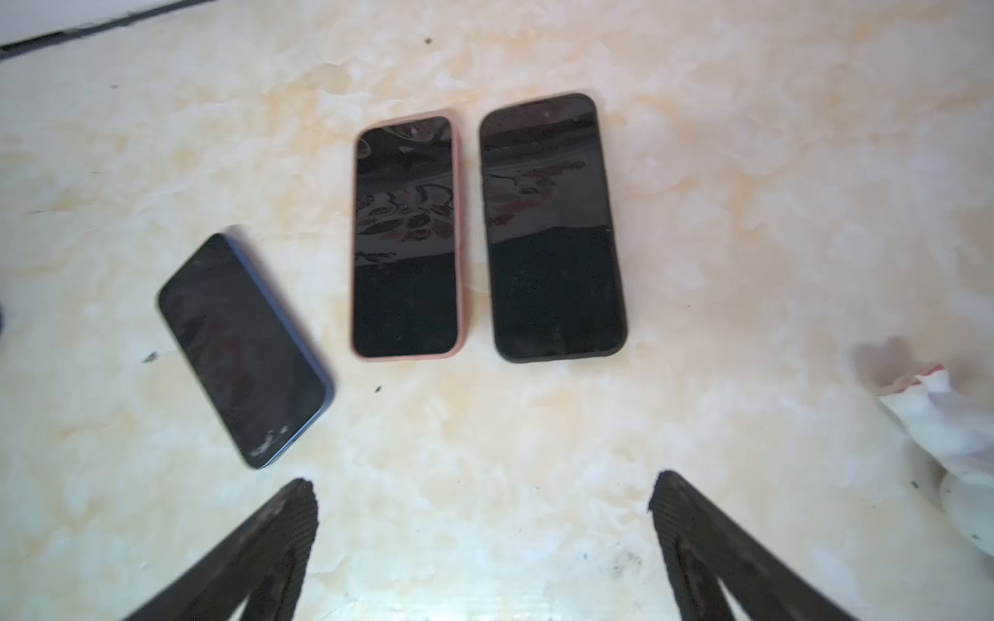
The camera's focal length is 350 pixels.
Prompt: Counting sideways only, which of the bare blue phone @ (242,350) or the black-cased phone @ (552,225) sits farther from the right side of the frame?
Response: the bare blue phone

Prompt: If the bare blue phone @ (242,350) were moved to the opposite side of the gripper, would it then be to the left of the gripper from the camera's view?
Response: no

